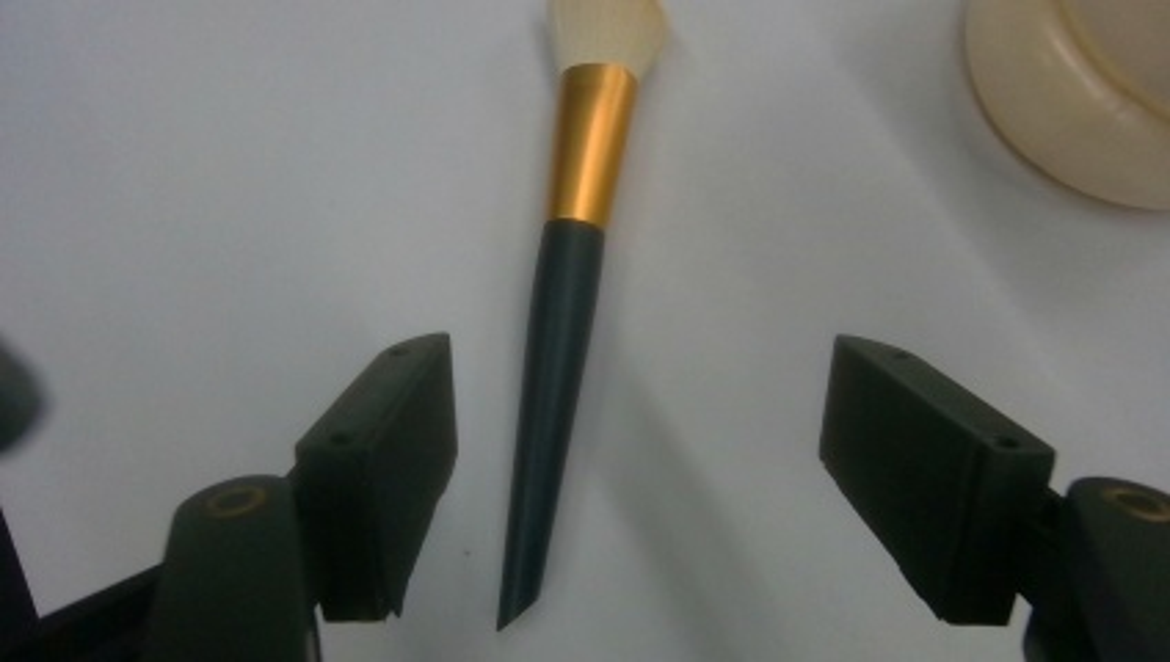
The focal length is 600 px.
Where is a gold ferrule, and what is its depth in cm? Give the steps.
Pixel: (600, 86)
Opposite edges: (583, 220), (601, 63)
Apparent size = sqrt((601 - 583)^2 + (220 - 63)^2) = 158 px
Actual size: about 4.4 cm
Distance = focal length * actual size / apparent size = 600 * 4.4 / 158 = 16.7 cm
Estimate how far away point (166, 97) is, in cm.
17.5
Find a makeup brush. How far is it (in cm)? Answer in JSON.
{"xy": [608, 31], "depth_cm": 16.0}
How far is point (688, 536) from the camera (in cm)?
15.7
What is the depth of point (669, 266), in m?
0.17
